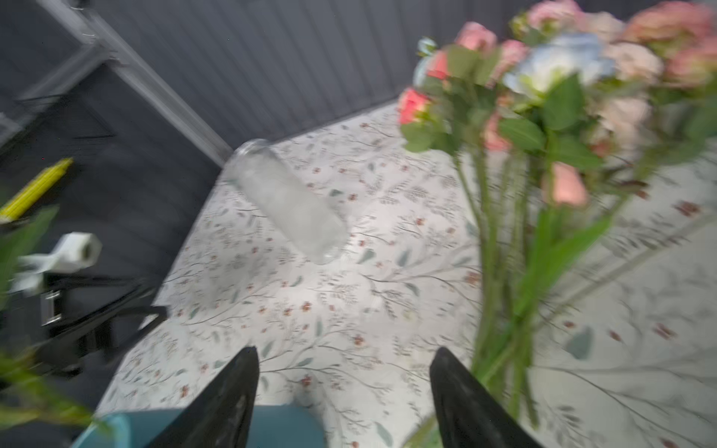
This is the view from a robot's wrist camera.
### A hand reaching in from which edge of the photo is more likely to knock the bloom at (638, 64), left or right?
Right

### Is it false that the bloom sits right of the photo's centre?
No

